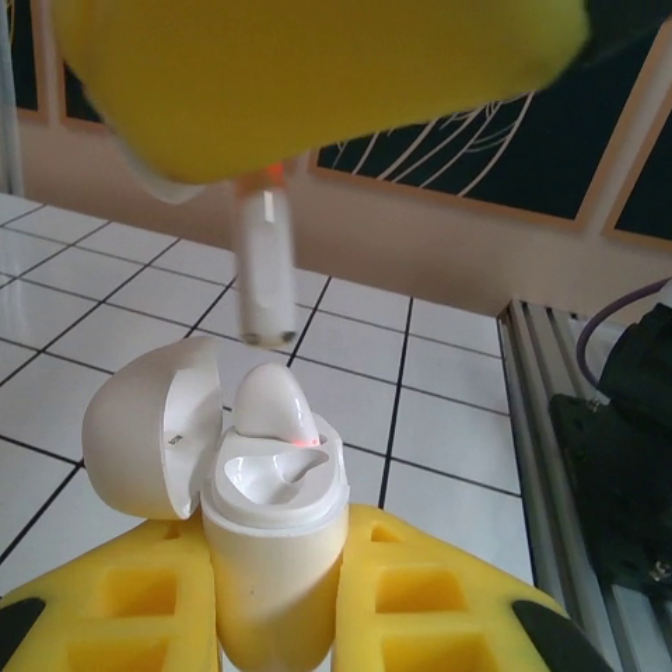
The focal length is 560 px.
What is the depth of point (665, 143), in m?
0.57
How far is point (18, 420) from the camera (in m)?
0.40
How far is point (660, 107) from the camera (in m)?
0.56
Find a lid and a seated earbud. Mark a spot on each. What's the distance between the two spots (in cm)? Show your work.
Lid: at (150, 445), depth ≈ 7.0 cm
Seated earbud: at (270, 403), depth ≈ 9.1 cm
Offset across the image ≈ 1.6 cm
Depth offset = 9.1 - 7.0 = 2.1 cm
Distance = √(offset across the image² + depth offset²) = √(1.6² + 2.1²) = 2.6 cm
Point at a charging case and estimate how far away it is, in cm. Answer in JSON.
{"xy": [269, 546], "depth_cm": 6.9}
